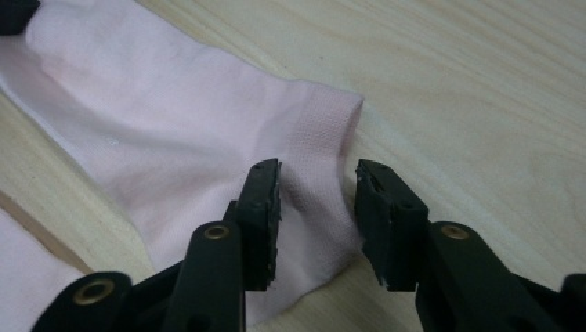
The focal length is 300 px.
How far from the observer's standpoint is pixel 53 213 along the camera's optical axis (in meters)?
0.119

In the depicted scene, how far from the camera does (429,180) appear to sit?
0.375ft

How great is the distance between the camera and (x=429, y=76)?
0.413ft

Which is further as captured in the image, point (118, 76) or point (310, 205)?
point (118, 76)

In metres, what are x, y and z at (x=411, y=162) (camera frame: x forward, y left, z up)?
(0.116, -0.046, 0.001)

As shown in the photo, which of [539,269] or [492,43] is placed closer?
[539,269]

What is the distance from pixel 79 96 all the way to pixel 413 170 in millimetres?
143

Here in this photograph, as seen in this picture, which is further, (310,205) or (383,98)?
(383,98)

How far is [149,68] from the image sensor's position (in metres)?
0.129

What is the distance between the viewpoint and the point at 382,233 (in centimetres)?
7.5

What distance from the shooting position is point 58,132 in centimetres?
12.0

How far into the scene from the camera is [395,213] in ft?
0.230

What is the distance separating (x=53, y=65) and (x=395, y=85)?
0.487 feet

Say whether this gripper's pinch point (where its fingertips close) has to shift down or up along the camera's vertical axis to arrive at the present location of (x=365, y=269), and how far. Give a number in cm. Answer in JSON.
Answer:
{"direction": "down", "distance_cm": 3.0}

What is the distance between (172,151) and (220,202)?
32 mm

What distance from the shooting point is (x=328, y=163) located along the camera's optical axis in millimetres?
110

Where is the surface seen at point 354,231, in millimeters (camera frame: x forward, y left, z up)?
(96, -20, -21)

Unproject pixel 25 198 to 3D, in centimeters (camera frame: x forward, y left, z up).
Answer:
(12.1, 10.8, -1.3)

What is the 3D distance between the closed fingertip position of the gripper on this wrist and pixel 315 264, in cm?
2.9

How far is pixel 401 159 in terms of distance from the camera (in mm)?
117

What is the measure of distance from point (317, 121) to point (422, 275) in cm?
6.3

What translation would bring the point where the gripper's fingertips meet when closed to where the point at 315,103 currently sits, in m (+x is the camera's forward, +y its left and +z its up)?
(0.002, 0.000, 0.030)

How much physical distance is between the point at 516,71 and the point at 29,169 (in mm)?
207

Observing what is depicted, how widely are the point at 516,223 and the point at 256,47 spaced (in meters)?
0.125

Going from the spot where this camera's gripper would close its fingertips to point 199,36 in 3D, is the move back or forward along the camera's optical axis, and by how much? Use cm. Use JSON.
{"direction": "forward", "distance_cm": 2.5}
